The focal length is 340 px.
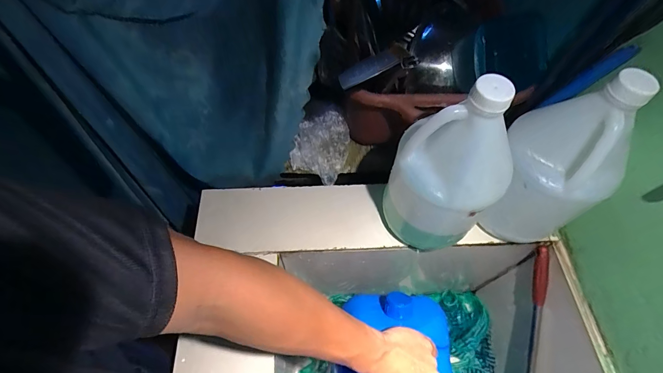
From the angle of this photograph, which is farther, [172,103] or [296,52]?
[172,103]

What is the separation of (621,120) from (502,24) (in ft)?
0.791

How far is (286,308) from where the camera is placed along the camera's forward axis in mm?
299

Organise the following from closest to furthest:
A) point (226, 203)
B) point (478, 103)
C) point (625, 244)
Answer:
point (478, 103) → point (625, 244) → point (226, 203)

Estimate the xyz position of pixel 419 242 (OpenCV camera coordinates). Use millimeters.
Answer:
(139, 88, 535)

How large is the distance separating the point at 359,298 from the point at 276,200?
0.220m

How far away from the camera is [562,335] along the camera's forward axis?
2.326 feet

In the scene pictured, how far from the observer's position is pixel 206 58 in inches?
24.66

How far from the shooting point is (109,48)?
0.520 meters

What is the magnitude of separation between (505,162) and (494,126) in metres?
0.053

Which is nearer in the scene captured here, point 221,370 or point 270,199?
point 221,370

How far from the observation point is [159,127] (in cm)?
62.7

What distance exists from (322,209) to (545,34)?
48.3 cm

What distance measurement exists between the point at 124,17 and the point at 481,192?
0.563m

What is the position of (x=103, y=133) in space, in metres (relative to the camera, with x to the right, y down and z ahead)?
(-0.415, -0.096, 0.615)

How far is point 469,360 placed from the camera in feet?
2.565

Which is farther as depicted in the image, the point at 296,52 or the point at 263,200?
the point at 263,200

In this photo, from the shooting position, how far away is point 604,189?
1.378ft

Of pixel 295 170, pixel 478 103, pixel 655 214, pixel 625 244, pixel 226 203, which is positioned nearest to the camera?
pixel 478 103

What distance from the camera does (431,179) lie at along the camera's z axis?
0.422 metres

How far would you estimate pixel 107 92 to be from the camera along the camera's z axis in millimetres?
559

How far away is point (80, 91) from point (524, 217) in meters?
0.716

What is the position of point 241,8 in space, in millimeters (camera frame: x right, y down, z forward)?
(-182, -360, 686)
